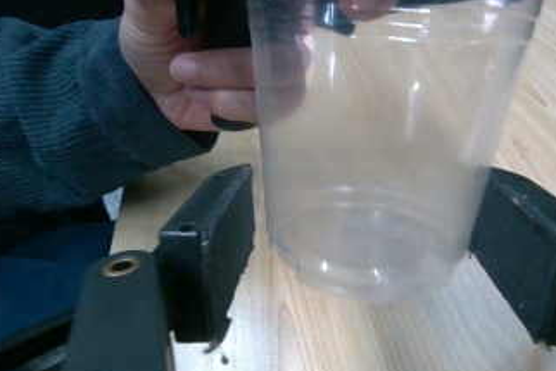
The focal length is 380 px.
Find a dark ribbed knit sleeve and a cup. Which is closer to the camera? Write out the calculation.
Dark ribbed knit sleeve: at (66, 128), depth ≈ 22.1 cm
Cup: at (389, 49), depth ≈ 7.0 cm
Depths: 7.0 < 22.1
Answer: cup
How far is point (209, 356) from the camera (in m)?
0.23
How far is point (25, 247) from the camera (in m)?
0.32
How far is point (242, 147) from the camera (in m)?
0.36
